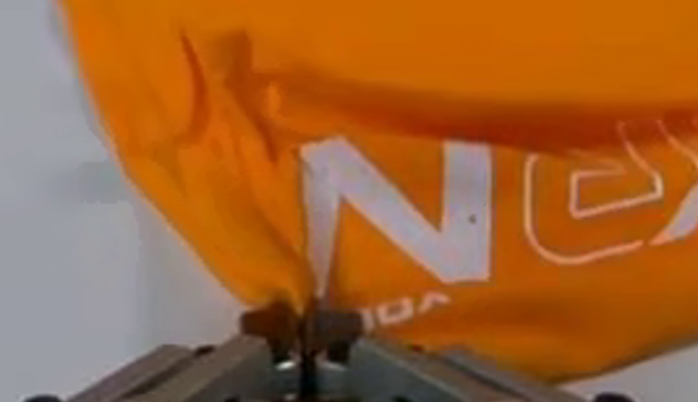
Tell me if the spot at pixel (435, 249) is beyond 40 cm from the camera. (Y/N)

N

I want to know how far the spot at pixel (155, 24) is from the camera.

around 31.4 cm

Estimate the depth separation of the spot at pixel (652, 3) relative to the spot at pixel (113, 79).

around 4.5 cm

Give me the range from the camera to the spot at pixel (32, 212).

around 27.4 cm

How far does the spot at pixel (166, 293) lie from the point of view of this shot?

around 25.6 cm

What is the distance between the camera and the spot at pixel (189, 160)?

around 26.6 cm

